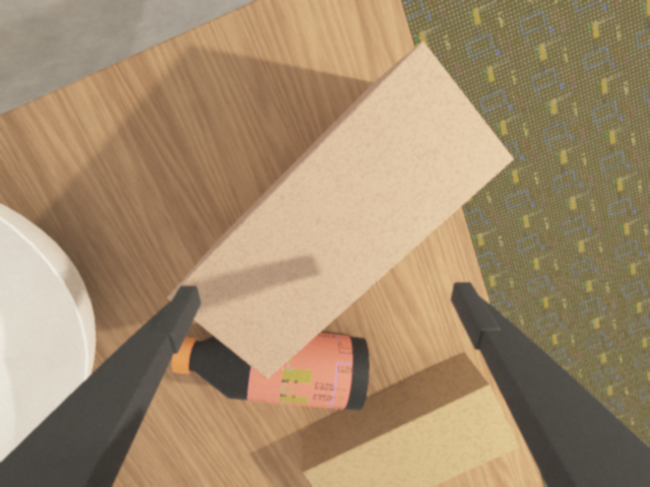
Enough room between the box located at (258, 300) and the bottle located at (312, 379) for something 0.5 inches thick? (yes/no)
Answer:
yes
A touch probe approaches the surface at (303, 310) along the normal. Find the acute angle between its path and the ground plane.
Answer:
roughly 90 deg
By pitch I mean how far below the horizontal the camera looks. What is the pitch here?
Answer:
roughly 74 deg
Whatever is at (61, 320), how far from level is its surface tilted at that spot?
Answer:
roughly 0 deg
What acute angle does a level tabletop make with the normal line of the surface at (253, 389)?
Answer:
roughly 83 deg
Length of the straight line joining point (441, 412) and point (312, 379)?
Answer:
roughly 5.0 inches
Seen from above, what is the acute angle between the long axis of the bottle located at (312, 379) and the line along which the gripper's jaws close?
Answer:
roughly 10 deg
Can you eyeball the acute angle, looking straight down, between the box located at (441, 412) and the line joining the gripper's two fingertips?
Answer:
roughly 27 deg
